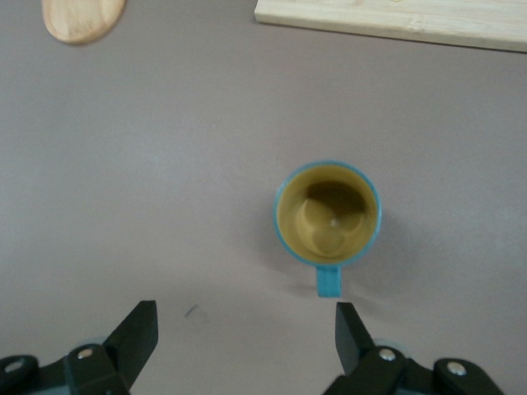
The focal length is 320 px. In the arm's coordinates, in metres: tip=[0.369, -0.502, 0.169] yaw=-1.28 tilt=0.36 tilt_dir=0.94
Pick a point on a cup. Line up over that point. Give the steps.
Cup: at (328, 214)
Spot straight below the gripper: (295, 292)
Error right in the image ≈ 0.040 m
Error up in the image ≈ 0.079 m
Image right, in the arm's axes = (cos(yaw), sin(yaw)) = (cos(-1.28), sin(-1.28)) = (0.287, -0.958)
Image up, in the arm's axes = (-sin(yaw), cos(yaw)) = (0.958, 0.287)
Move = error right × image right + error up × image up = 0.040 × (0.287, -0.958) + 0.079 × (0.958, 0.287) = (0.087, -0.016) m
Goal = tip + move = (0.369, -0.502) + (0.087, -0.016) = (0.456, -0.518) m
Distance to move = √(0.087² + (-0.016)²) = 0.088 m
Lined up to begin with (within 0.02 m)? 0.088 ≥ 0.02, so no
